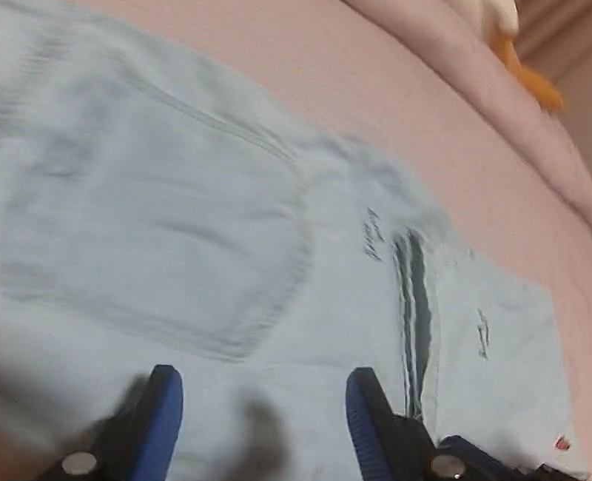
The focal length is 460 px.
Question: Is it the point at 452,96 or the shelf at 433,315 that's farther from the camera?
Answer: This image doesn't seem to have a shelf in it.

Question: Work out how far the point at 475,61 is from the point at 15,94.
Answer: It's about 0.618 m.

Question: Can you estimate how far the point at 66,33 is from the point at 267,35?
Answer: Roughly 0.170 m in a straight line.

